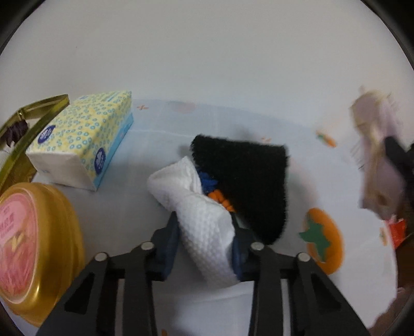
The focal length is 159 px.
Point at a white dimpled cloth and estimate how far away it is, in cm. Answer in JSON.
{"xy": [202, 206], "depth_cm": 9.9}
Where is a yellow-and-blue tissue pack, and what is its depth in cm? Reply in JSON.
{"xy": [82, 137], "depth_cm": 9.0}
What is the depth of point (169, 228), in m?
0.093
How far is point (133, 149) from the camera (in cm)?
16.2
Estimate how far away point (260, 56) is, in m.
0.200
